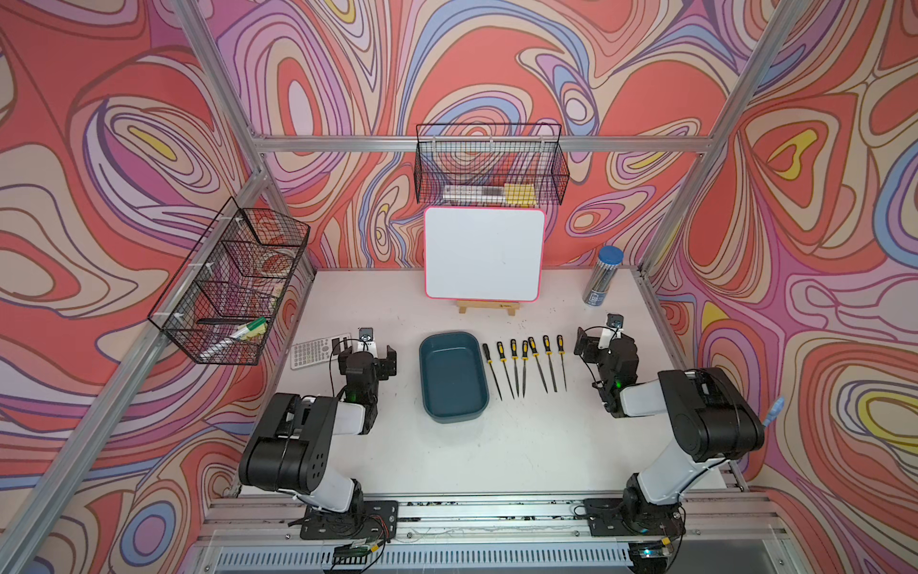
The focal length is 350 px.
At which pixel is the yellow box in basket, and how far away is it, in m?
(516, 195), 0.838 m
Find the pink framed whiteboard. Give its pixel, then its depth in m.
(471, 253), 1.026 m
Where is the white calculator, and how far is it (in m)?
(309, 352), 0.999 m
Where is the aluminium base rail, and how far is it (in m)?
(433, 533), 0.738 m
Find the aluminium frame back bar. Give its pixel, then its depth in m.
(694, 144), 0.912 m
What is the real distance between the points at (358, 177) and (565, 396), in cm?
83.8
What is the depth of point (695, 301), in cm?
100.3
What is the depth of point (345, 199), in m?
1.056
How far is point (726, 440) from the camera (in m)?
0.472
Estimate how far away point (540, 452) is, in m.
0.845
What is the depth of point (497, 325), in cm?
107.1
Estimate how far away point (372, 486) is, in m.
0.837
